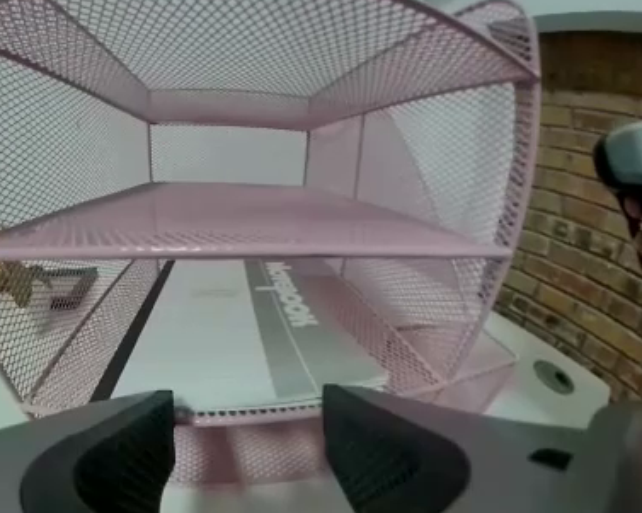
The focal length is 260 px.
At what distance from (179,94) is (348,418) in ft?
1.24

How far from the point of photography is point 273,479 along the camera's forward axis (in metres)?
0.13

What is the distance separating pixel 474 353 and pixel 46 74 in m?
0.46

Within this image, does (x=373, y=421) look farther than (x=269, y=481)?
No

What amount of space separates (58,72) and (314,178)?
11.68 inches

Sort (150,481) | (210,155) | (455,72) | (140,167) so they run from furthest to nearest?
1. (210,155)
2. (140,167)
3. (455,72)
4. (150,481)

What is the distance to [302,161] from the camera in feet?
1.20

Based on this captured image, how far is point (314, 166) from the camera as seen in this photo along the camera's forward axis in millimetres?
343

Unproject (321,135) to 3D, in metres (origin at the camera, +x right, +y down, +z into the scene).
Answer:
(0.005, -0.153, 0.316)

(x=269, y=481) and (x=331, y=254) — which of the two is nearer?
(x=331, y=254)

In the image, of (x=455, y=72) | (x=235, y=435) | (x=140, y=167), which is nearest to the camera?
(x=455, y=72)

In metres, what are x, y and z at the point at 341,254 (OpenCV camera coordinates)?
(0.006, 0.000, 0.071)

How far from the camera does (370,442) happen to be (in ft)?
0.22

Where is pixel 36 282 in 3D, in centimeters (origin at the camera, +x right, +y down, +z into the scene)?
(-28.1, 2.2, 15.8)

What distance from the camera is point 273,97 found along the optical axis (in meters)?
0.31

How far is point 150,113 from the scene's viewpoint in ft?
0.86

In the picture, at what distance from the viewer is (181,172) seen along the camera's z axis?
0.32m

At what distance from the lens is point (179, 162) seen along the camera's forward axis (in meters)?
0.31

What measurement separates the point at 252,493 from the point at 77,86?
288mm

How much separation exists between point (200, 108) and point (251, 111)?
0.224 ft

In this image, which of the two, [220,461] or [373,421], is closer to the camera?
[373,421]

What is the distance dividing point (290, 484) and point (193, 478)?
62mm

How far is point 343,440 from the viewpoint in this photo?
3.11 inches
